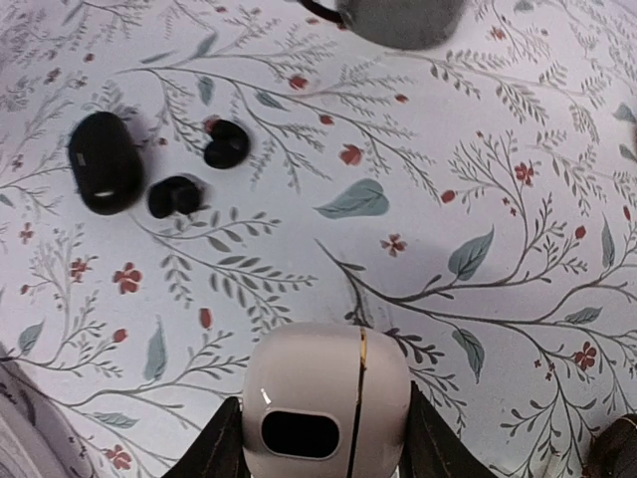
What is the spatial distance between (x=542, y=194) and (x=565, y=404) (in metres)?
0.11

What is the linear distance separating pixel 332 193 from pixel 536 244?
0.358 ft

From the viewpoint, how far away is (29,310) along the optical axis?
0.487ft

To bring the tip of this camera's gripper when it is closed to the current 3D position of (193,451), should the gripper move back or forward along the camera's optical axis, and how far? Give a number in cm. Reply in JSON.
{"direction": "back", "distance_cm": 3.1}

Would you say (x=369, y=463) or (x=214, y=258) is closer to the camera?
(x=369, y=463)

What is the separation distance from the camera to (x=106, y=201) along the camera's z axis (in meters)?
0.14

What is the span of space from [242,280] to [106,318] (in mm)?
77

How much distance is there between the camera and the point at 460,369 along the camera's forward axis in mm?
138

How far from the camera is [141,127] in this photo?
174mm

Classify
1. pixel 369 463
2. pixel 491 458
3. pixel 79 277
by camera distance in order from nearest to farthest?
pixel 369 463 → pixel 491 458 → pixel 79 277

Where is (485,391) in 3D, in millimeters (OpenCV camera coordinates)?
(77, 72, 134)

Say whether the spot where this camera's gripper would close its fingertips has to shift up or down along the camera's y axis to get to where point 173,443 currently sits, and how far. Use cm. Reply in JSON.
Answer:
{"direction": "down", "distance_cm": 4.6}

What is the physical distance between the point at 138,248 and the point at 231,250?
0.05 m

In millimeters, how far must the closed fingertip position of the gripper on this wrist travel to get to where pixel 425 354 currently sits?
66

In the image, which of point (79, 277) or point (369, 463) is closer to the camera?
point (369, 463)

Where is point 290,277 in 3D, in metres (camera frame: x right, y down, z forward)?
(-0.013, 0.018, 0.151)

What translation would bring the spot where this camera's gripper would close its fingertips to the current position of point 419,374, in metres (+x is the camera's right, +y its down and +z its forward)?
(0.043, 0.009, 0.045)

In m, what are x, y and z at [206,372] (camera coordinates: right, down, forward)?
(-0.052, 0.062, 0.141)

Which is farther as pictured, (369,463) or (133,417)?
(133,417)

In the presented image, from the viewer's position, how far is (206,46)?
0.621 ft

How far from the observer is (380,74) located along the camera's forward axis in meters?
0.18

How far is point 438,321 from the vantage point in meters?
0.14

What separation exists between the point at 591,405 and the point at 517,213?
4.60 inches

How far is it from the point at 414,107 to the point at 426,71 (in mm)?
30

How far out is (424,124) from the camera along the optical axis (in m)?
0.17

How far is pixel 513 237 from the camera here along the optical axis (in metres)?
0.15

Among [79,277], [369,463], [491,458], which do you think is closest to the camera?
[369,463]
